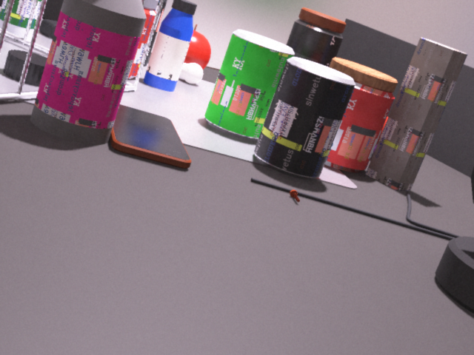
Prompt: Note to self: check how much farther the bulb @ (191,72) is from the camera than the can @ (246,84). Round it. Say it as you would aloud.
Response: Twenty-three centimetres

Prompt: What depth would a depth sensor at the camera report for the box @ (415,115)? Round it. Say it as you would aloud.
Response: Ninety-one centimetres

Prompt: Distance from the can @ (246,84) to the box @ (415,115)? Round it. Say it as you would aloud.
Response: Twenty centimetres

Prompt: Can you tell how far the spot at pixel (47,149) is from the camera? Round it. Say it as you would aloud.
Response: Sixty-three centimetres

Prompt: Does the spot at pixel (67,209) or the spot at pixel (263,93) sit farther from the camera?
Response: The spot at pixel (263,93)

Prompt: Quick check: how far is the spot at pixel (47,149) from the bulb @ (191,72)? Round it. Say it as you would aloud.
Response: Fifty-one centimetres

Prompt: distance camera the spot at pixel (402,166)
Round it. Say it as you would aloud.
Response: Ninety-two centimetres

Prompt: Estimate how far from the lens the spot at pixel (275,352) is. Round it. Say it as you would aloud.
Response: Forty-three centimetres

